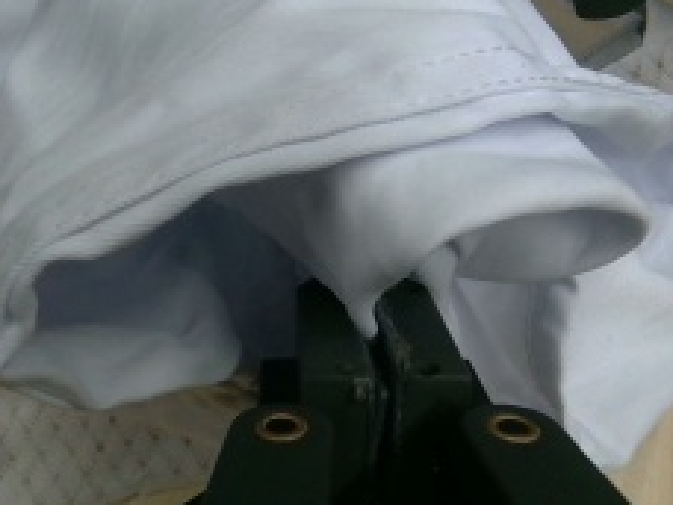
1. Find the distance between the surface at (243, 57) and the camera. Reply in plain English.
The depth is 3.2 in.
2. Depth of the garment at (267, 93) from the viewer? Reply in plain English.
3.1 in.
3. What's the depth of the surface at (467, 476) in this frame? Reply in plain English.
Roughly 2.6 in from the viewpoint.
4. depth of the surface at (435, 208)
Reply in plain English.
About 2.9 in from the camera.
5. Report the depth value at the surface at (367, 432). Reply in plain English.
Looks like 3.1 in.
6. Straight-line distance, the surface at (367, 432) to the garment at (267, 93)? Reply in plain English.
1.7 in
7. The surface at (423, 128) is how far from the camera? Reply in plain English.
2.9 in from the camera.
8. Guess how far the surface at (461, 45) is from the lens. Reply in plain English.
I'd say 3.1 in.
